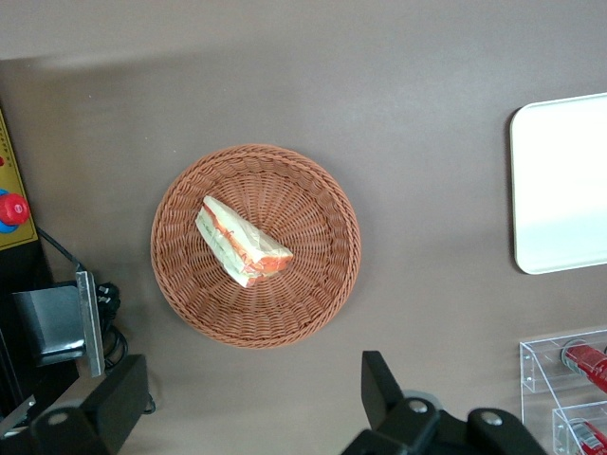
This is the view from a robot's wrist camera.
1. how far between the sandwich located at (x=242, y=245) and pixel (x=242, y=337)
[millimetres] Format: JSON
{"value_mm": 167}
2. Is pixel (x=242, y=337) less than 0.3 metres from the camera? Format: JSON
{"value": false}
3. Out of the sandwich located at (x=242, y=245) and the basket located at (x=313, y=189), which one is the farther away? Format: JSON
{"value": "basket"}
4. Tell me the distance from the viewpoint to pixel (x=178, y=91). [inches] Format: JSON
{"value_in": 20.6}
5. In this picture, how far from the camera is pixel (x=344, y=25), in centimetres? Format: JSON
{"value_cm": 51.6}
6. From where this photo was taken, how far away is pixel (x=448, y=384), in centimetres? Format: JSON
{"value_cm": 62.3}
